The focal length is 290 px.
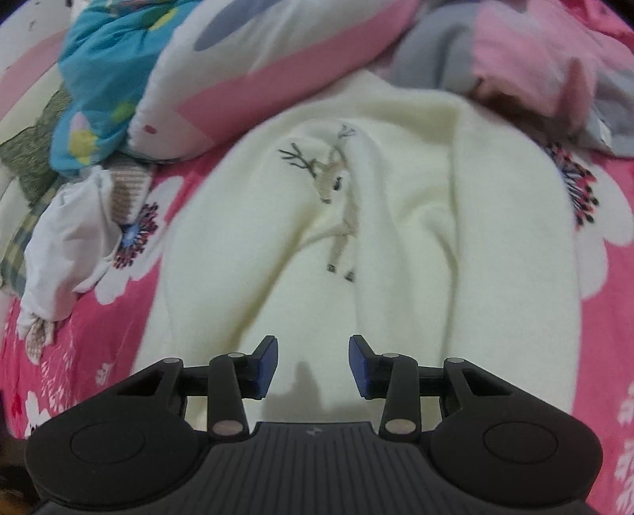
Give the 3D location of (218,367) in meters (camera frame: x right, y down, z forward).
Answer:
(-0.033, 0.031, 0.090)

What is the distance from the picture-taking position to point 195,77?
10.15 inches

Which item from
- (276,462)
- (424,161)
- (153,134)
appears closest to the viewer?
(276,462)

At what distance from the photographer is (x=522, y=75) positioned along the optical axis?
17.7 cm

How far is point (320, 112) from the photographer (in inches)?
12.83

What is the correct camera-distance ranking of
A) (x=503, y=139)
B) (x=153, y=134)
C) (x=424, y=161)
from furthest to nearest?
(x=153, y=134)
(x=424, y=161)
(x=503, y=139)

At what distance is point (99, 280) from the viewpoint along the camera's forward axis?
1.336ft

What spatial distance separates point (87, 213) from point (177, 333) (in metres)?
0.30

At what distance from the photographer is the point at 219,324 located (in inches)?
9.75

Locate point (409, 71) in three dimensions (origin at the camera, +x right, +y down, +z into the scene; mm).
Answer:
(100, -219, 255)

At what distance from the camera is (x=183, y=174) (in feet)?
1.42

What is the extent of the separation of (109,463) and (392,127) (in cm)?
34.9

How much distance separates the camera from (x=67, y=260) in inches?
14.13

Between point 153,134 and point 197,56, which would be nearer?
point 197,56

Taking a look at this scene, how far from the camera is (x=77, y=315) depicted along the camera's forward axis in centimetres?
39.4

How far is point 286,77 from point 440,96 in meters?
0.17

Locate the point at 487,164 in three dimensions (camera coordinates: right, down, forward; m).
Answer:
(0.150, -0.096, 0.217)

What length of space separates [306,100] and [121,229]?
0.37 metres

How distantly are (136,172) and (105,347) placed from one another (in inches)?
12.04

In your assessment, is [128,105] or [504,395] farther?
[128,105]

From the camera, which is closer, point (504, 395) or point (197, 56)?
point (504, 395)

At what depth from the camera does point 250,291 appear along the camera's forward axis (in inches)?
10.08

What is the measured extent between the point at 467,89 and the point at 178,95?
32.4cm
